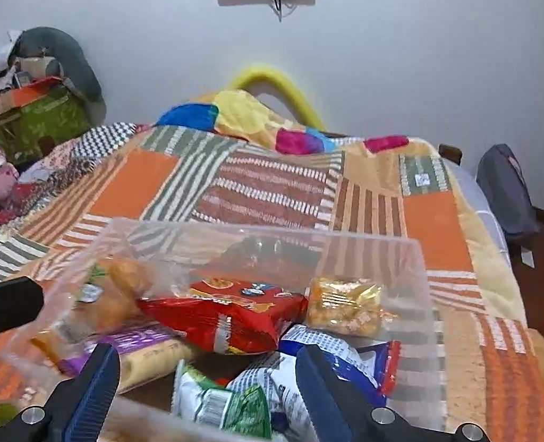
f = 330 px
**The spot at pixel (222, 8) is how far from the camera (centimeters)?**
Maybe 122.3 cm.

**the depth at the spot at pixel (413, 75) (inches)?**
Its depth is about 49.4 in.

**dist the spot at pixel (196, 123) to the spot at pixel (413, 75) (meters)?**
Approximately 1.066 m.

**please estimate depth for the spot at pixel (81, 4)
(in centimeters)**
Estimated at 120.6 cm.

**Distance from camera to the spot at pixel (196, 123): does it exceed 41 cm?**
Yes.

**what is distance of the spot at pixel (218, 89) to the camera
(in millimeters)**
1461 mm, roughly.

